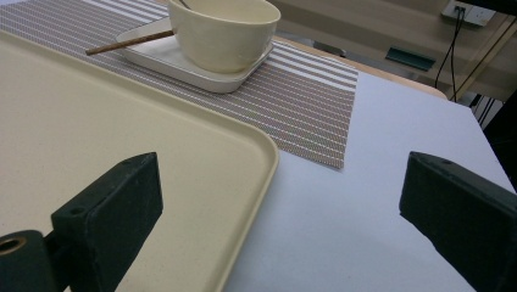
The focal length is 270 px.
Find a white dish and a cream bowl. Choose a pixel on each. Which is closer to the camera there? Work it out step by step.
White dish: at (151, 57), depth ≈ 26.5 cm
Cream bowl: at (223, 29), depth ≈ 24.0 cm
Compare the depths: 24.0 < 26.5
Closer to the camera: cream bowl
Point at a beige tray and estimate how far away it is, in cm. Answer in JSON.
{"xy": [84, 118], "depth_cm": 20.2}
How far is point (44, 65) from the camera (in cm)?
24.3
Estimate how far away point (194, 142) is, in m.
0.204
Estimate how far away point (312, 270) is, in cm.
14.9
